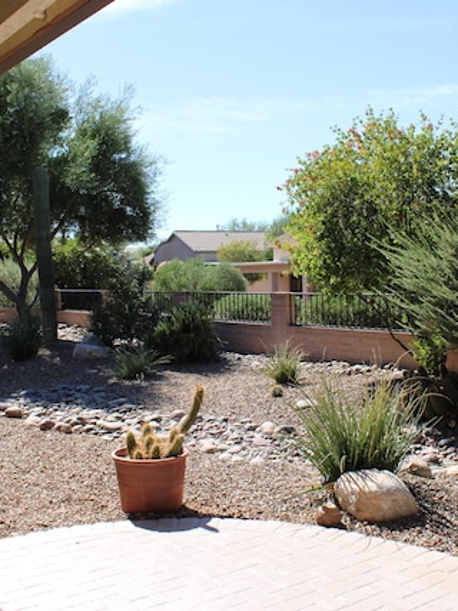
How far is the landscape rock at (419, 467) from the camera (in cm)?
665.6
